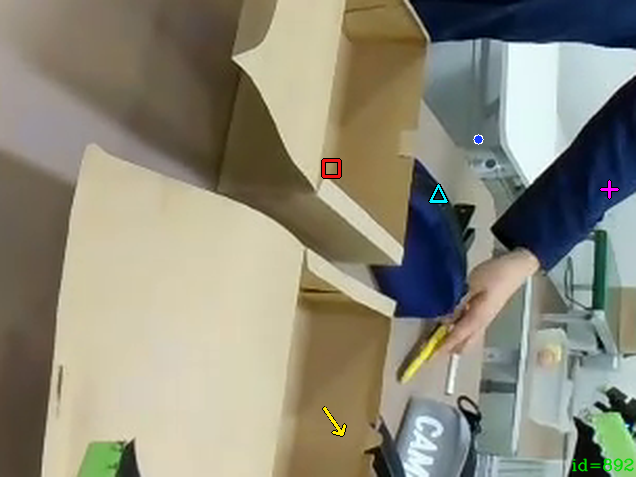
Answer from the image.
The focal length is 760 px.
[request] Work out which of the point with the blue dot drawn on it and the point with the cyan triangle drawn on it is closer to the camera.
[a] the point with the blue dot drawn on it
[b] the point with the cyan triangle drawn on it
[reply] [b]
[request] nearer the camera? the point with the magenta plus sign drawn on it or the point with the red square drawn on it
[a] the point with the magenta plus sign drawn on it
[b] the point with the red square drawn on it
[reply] [b]
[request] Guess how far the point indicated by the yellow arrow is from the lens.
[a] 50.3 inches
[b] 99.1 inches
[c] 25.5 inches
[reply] [c]
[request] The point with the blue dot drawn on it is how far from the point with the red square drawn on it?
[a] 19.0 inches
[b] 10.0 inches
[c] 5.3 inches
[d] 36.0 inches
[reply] [d]
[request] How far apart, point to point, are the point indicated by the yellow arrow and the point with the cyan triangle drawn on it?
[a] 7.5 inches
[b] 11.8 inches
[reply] [b]
